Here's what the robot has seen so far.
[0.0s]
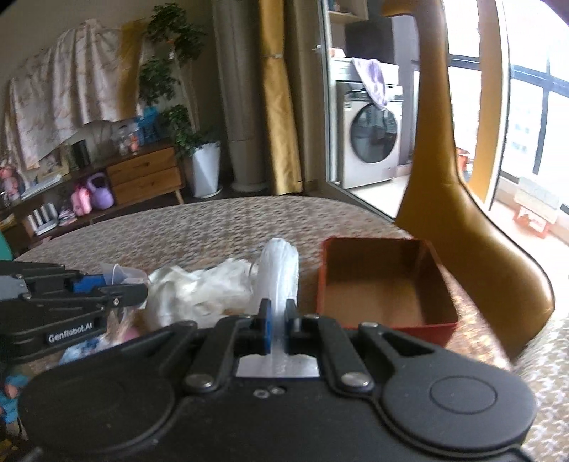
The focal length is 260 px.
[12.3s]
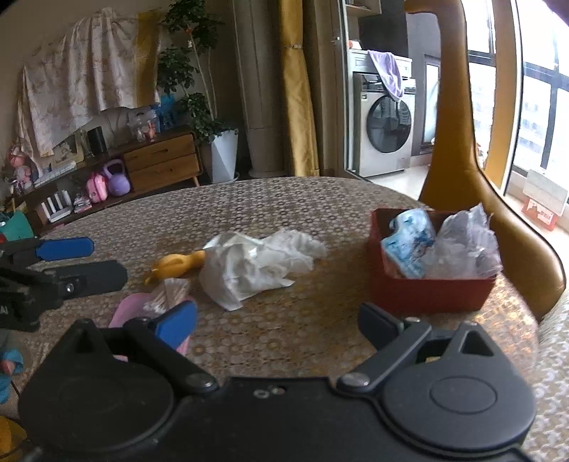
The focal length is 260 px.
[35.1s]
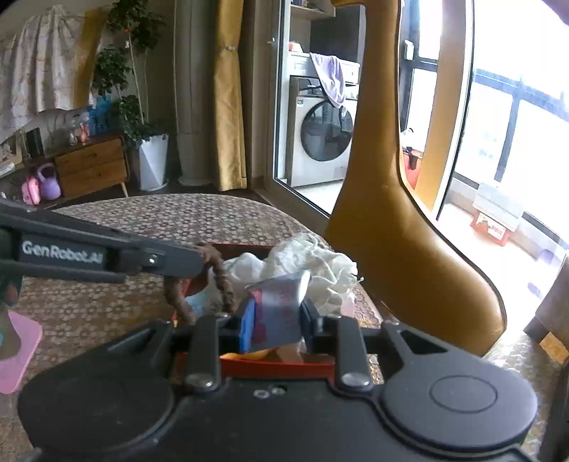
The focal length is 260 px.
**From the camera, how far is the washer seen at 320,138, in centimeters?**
178.9

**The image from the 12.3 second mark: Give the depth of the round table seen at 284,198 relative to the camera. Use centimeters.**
62.5

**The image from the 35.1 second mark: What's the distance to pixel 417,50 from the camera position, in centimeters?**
175.8

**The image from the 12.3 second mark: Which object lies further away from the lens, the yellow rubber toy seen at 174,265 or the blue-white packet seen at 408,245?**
yellow rubber toy

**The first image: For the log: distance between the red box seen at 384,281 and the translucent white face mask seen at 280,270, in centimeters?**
31.9

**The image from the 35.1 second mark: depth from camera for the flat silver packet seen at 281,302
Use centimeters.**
14.0

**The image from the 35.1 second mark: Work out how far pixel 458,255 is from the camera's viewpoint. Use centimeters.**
52.8

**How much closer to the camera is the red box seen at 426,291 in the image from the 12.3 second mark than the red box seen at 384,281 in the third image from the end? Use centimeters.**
12.1

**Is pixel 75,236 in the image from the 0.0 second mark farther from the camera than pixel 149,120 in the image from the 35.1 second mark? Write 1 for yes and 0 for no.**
0

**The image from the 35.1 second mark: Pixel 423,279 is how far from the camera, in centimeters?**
55.0

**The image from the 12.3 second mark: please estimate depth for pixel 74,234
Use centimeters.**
60.0

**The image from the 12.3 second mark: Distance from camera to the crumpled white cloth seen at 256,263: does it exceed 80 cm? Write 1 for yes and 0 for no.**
0

